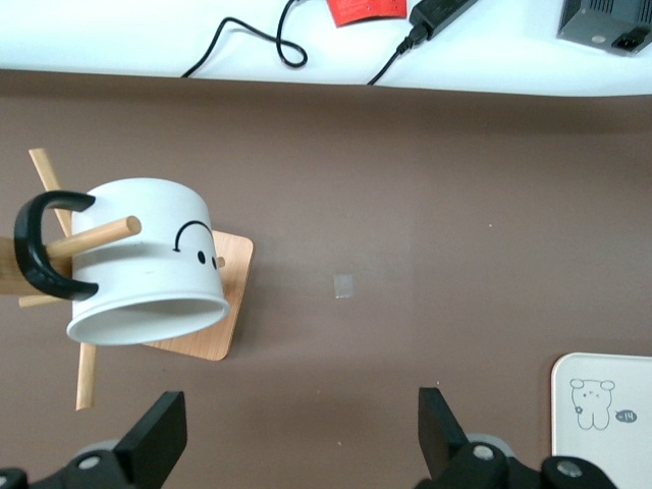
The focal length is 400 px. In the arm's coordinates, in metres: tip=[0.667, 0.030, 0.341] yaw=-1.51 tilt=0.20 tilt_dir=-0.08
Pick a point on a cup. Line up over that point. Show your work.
Cup: pixel (146, 287)
Spot straight below the gripper: (315, 327)
Error right in the image ≈ -0.089 m
Error up in the image ≈ 0.049 m
Image right, in the arm's axes = (cos(yaw), sin(yaw)) = (cos(-1.51), sin(-1.51)) = (0.061, -0.998)
Image up, in the arm's axes = (-sin(yaw), cos(yaw)) = (0.998, 0.061)
Move = error right × image right + error up × image up = -0.089 × (0.061, -0.998) + 0.049 × (0.998, 0.061) = (0.043, 0.092) m
New position = tip + move = (0.667, 0.030) + (0.043, 0.092) = (0.710, 0.122) m
Distance to move = √(0.043² + 0.092²) = 0.102 m
Lined up to begin with (within 0.02 m)? 0.102 ≥ 0.02, so no
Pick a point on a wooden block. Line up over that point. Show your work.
Wooden block: pixel (209, 343)
Spot straight below the gripper: (315, 327)
Error right in the image ≈ -0.134 m
Error up in the image ≈ -0.017 m
Image right, in the arm's axes = (cos(yaw), sin(yaw)) = (cos(-1.51), sin(-1.51)) = (0.061, -0.998)
Image up, in the arm's axes = (-sin(yaw), cos(yaw)) = (0.998, 0.061)
Move = error right × image right + error up × image up = -0.134 × (0.061, -0.998) + (-0.017) × (0.998, 0.061) = (-0.025, 0.133) m
New position = tip + move = (0.667, 0.030) + (-0.025, 0.133) = (0.642, 0.163) m
Distance to move = √((-0.025)² + 0.133²) = 0.135 m
Lined up to begin with (within 0.02 m)? 0.135 ≥ 0.02, so no
